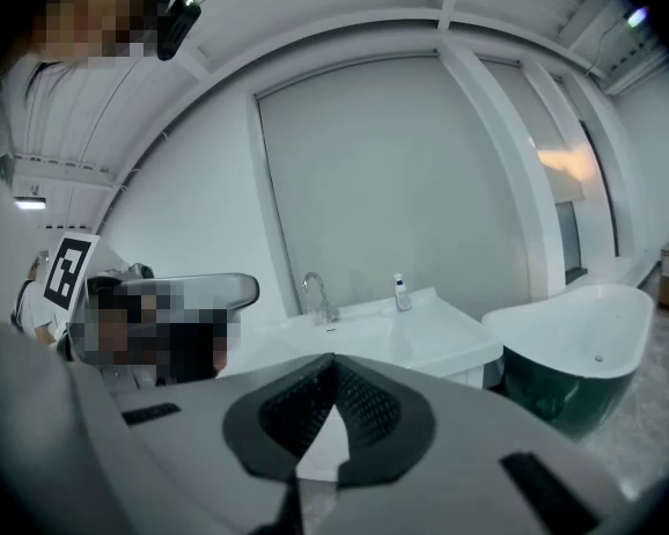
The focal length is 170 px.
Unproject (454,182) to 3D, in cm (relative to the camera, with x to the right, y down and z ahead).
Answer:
(66.8, -48.5, 80.7)

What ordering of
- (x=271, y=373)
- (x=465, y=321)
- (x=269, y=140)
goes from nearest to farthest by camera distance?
(x=271, y=373), (x=465, y=321), (x=269, y=140)

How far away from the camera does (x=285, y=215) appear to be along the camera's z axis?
1016 mm

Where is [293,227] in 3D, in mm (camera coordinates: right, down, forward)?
(-244, -237, 1011)

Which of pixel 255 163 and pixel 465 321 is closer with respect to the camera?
pixel 465 321

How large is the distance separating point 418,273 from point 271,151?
1.20m

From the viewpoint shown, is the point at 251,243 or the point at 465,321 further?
the point at 251,243

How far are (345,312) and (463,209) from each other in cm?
85.7

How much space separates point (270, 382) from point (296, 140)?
4.151ft

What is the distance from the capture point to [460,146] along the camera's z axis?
77.5cm

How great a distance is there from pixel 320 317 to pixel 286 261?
41.2 cm

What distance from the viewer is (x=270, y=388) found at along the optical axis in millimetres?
62

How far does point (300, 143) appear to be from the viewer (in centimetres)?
96.7

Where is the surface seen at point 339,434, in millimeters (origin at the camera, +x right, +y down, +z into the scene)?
(11, 508, 405)

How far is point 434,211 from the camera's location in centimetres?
84.5

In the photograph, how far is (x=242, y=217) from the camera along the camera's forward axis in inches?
35.85

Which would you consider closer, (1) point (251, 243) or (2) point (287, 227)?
(1) point (251, 243)

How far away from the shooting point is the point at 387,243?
0.91m

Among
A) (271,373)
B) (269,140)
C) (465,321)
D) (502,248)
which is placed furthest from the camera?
(269,140)

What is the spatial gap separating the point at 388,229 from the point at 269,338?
820 millimetres

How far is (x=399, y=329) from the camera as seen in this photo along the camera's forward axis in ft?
1.82

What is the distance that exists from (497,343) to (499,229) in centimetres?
86.7

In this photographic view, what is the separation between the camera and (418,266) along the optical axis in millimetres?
885
